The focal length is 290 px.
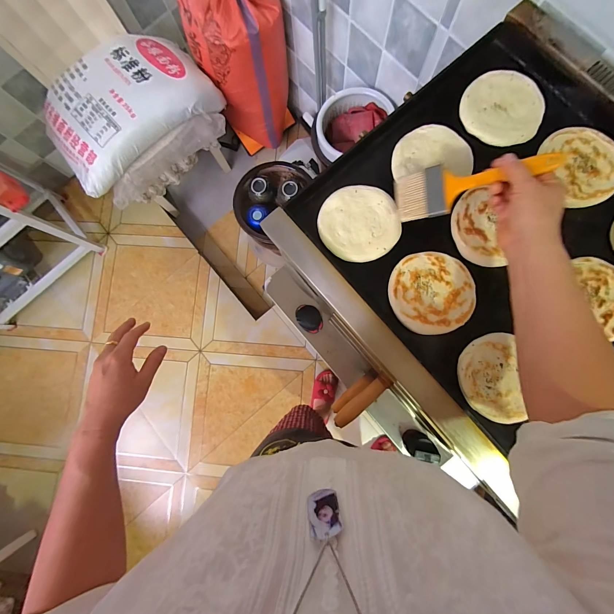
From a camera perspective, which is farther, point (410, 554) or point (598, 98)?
point (598, 98)

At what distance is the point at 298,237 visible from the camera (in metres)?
0.45

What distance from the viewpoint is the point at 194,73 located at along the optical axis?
3.611ft

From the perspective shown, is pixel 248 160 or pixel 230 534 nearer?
pixel 230 534

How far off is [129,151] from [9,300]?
0.94 m

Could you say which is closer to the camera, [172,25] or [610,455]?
[610,455]

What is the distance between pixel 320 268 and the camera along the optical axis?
1.460 feet

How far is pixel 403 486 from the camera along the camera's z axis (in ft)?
0.92

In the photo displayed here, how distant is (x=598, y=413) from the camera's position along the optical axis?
0.27 m

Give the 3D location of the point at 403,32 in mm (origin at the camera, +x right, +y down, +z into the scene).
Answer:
(255, -729, 757)

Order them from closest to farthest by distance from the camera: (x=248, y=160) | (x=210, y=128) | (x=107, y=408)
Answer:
(x=107, y=408) < (x=210, y=128) < (x=248, y=160)

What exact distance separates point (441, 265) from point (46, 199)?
6.064 feet

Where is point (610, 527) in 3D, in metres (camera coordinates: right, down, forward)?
(0.210, 0.153, 0.197)

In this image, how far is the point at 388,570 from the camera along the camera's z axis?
0.620ft

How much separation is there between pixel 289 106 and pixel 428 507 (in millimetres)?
1701

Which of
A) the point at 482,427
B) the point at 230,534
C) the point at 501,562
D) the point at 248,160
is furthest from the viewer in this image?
the point at 248,160

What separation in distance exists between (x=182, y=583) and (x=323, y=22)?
129.7 centimetres

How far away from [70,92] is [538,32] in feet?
4.65

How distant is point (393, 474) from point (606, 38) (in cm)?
78.7

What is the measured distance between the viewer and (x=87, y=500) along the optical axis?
12.63 inches

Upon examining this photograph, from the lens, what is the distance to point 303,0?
3.198 feet

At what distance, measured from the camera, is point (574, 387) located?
289 mm

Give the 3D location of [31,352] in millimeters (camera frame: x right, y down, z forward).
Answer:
(-1313, 216, 1359)
